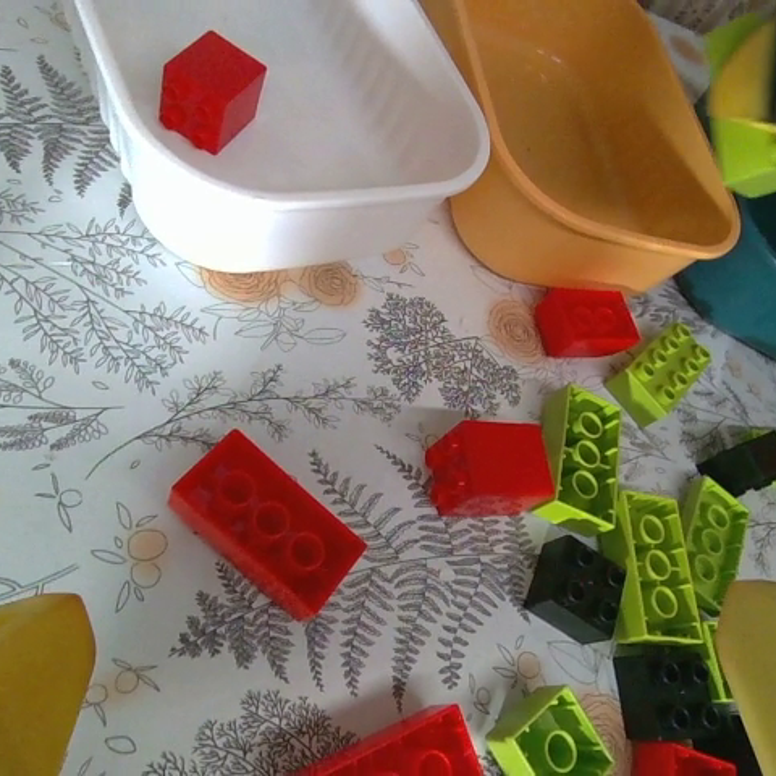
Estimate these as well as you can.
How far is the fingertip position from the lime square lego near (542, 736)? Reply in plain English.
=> 16cm away.
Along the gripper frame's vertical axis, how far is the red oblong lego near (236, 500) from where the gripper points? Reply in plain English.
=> Move the gripper 6cm down.
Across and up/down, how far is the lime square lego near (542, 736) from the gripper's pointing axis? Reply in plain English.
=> Go 5cm right and 14cm down.
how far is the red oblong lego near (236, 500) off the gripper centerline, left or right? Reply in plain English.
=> Best guess: 6cm left.
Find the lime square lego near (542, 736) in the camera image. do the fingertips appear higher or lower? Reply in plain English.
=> In the camera image, the fingertips appear higher than the lime square lego near (542, 736).
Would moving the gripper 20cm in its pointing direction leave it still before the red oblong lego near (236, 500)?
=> no
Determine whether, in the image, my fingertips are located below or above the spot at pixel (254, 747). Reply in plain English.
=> In the image, the fingertips are above the spot at pixel (254, 747).
